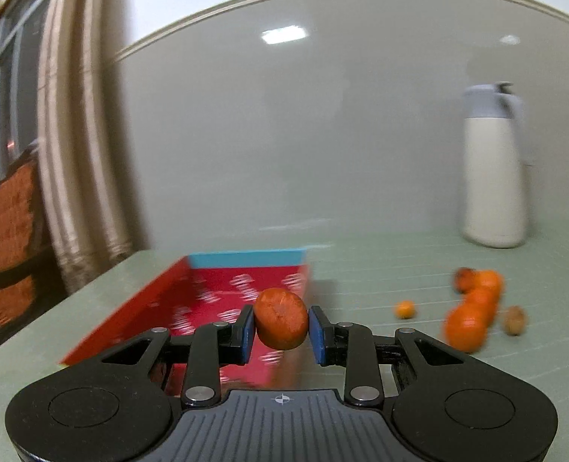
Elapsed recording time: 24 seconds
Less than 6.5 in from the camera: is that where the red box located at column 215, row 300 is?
nope
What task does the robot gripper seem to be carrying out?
It seems to be moving small round fruits between the tabletop and an open box.
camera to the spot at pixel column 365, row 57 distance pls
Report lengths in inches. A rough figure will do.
around 18 in
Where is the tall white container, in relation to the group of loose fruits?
It stands on the table behind the group of loose fruits.
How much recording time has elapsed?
24 seconds
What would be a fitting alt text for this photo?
A black gripper holds a round orange item on a pale table, with an open box, loose fruit and a tall jug behind it.
